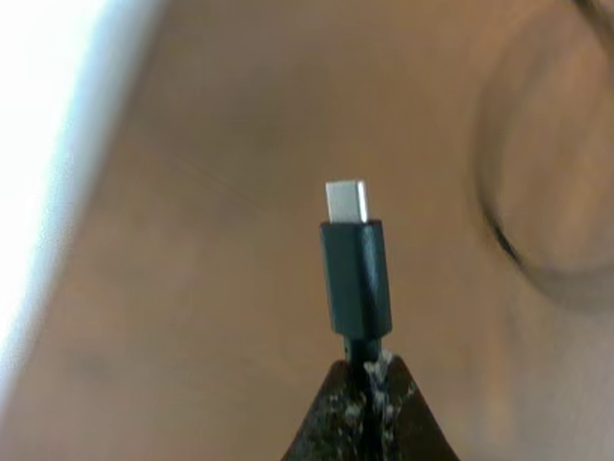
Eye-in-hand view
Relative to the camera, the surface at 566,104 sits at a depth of 26.1 cm.
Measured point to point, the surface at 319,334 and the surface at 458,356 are 8.4 cm apart.
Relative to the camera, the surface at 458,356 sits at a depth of 26.9 cm.
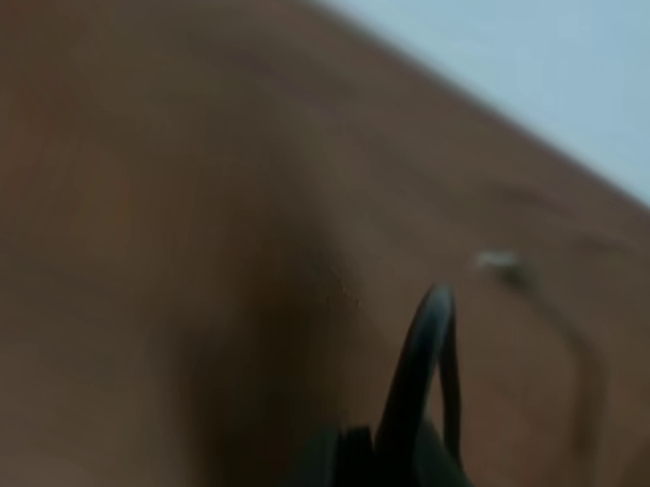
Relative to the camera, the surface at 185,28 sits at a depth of 56.2 cm.
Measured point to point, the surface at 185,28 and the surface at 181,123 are 10.6 cm apart.
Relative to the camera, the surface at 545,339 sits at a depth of 51.1 cm.
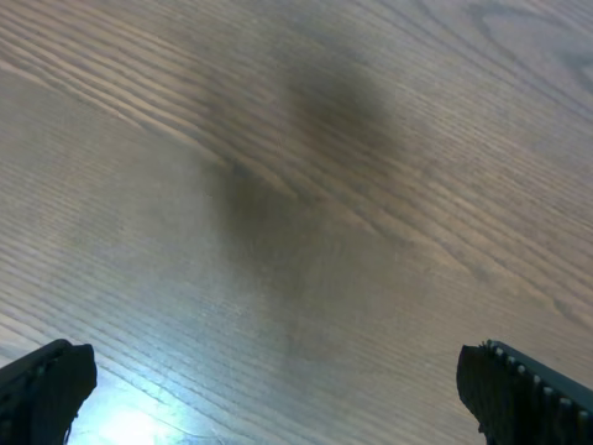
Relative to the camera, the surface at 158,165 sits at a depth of 31.8 cm.
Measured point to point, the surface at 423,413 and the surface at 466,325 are 8.0 cm apart.
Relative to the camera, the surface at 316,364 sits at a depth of 31.1 cm.
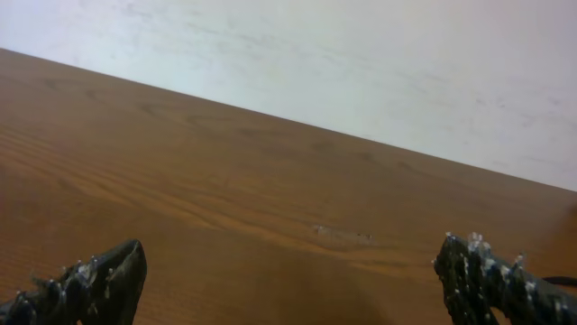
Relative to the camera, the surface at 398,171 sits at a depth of 50.8 cm.
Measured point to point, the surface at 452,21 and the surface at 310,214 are 42.2 cm apart.
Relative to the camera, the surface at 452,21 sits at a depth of 50.2 cm.
